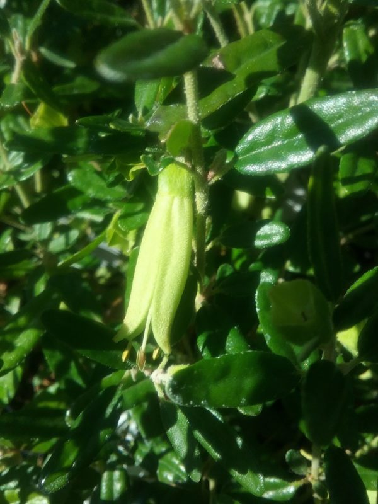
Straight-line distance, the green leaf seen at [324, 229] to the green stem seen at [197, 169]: 1 inch.
